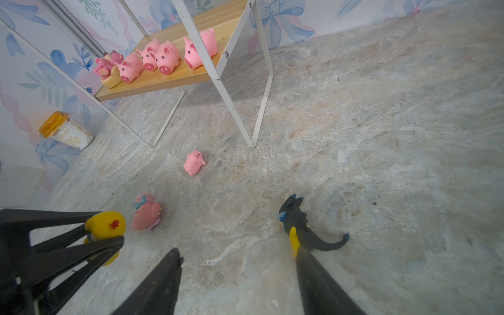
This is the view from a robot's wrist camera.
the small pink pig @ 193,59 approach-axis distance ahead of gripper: 188 mm
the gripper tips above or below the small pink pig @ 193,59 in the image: below
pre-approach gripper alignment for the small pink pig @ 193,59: left 62 mm, up 92 mm
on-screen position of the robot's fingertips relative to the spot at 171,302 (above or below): above
